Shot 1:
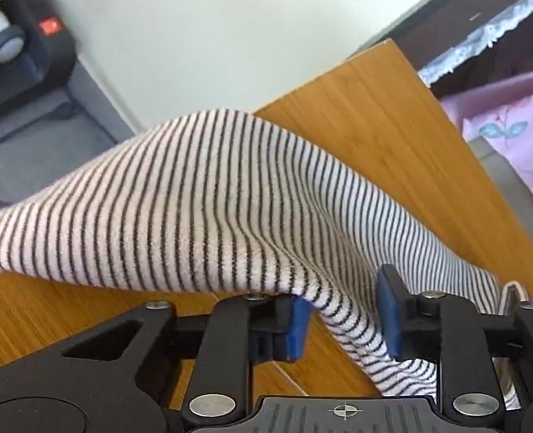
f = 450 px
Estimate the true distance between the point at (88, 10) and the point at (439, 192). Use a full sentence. The vector from the point at (88, 10) to the point at (439, 192) has a length of 59.5 cm.
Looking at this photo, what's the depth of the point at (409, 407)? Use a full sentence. By my estimate, the point at (409, 407) is 6.2 cm from the camera.
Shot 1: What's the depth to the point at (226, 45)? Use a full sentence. Relative to the camera, the point at (226, 45) sits at a depth of 52.2 cm.
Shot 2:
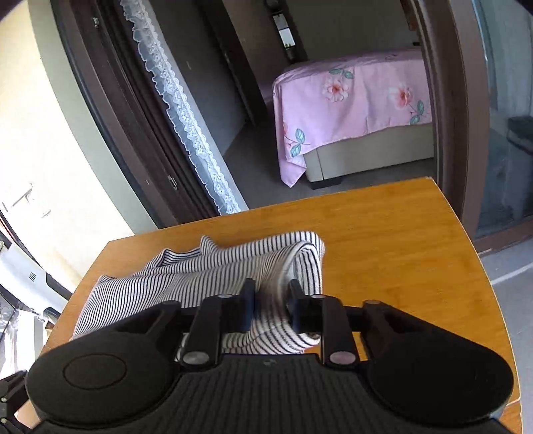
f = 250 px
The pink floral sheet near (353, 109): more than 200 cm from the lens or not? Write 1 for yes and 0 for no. 0
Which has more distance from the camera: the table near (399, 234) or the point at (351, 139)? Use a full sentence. Of the point at (351, 139) and the table near (399, 234), the more remote from the camera is the point at (351, 139).
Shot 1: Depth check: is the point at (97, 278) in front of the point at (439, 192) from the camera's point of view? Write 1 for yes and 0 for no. 1
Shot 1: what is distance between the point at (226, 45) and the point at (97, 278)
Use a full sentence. A straight line from the point at (226, 45) to the point at (97, 278) would be 45.8 cm long.
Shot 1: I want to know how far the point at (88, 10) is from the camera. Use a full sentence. In camera coordinates, the point at (88, 10) has a depth of 60.7 cm.
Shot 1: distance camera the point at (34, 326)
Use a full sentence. The point at (34, 326) is at a depth of 11.9 cm.
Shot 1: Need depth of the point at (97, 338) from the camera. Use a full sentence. The point at (97, 338) sits 8.8 cm from the camera.
